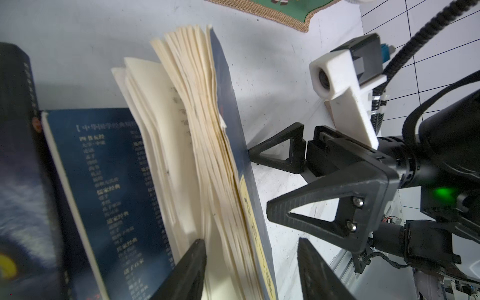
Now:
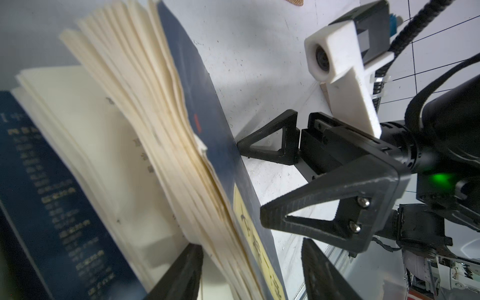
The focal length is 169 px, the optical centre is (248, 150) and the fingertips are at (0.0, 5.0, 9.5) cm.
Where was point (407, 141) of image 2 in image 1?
[405, 154]
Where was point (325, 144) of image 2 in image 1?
[327, 153]
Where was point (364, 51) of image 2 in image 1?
[360, 74]
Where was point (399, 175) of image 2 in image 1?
[389, 178]
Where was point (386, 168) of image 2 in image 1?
[377, 172]
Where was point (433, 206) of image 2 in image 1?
[437, 219]
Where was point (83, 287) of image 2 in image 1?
[121, 266]
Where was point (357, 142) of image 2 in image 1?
[355, 151]
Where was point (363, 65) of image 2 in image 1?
[359, 85]
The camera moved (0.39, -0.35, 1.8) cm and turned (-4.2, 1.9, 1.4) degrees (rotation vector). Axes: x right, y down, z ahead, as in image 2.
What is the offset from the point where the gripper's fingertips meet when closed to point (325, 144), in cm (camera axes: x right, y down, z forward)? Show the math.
In image 1: (327, 153)
Lens distortion: small
Corrected for the turn = (327, 153) rotated by (4.2, -1.9, -1.4) degrees = (320, 139)
Shift in x = 320 − 325 = -5 px, too small to triangulate
Depth by eye ≈ 15.7 cm
Right of the camera = (x − centre x) × depth ÷ focal length = (325 − 248) × 15.7 ÷ 169 = 7.2 cm
Down from the camera = (y − centre y) × depth ÷ focal length = (144 − 150) × 15.7 ÷ 169 = -0.6 cm
From the fingertips = (right, down, depth) − fingertips = (7.2, -0.6, 15.7) − (0.0, 5.0, 9.5) = (7.2, -5.6, 6.2) cm
Is that point where the fingertips would close? no
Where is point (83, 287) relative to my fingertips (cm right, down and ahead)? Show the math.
In image 1: (121, 266)
Lens distortion: small
Corrected for the turn = (121, 266) rotated by (4.2, -1.9, -1.4) degrees = (121, 254)
Shift in x = 121 − 83 = 38 px
Pixels from centre = 121 − 248 = -127 px
Depth = (focal length × move right − pixels from centre × move ahead) ÷ shift = (169 × 0.39 − (-127) × 1.8) ÷ 38 = (65.91 − (-228.6)) ÷ 38 = 294.51 ÷ 38 = 7.8 cm
Right of the camera ≈ -7.6 cm
Down from the camera ≈ 5.9 cm
From the fingertips = (right, down, depth) − fingertips = (-7.6, 5.9, 7.8) − (0.0, 5.0, 9.5) = (-7.6, 0.9, -1.7) cm
Is that point where the fingertips would close? no
